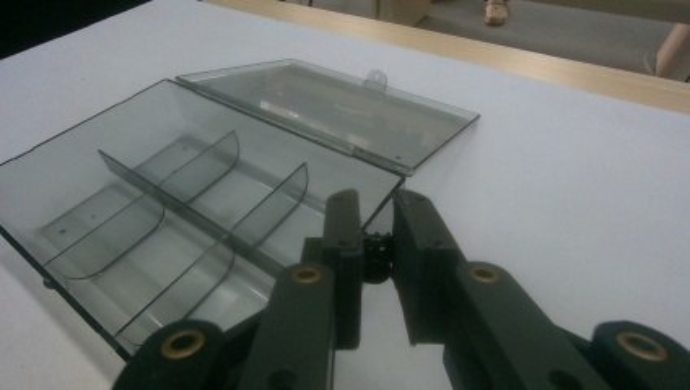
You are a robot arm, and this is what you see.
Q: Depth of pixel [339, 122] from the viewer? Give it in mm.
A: 269 mm
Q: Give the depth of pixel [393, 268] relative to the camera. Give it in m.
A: 0.10 m
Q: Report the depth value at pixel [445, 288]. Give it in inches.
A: 3 in
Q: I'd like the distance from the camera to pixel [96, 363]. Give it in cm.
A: 16 cm
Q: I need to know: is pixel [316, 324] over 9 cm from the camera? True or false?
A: False
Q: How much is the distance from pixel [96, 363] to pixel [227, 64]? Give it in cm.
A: 27 cm
